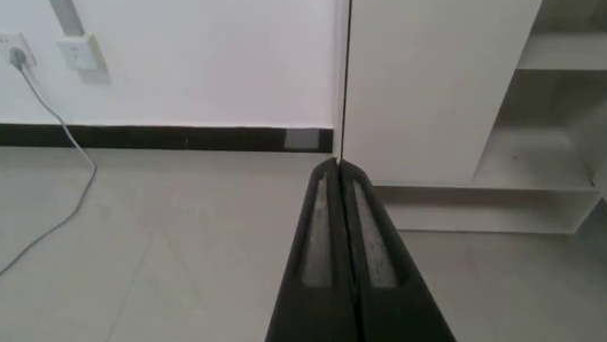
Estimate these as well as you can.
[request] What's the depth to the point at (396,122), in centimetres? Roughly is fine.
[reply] 64 cm
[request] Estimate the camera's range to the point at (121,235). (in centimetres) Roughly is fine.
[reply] 84 cm
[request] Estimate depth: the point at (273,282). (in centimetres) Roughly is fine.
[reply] 74 cm
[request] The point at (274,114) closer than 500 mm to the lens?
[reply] nope
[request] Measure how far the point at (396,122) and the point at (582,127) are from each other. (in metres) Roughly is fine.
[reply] 0.43 m
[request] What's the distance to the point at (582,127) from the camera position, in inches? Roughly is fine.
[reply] 30 in
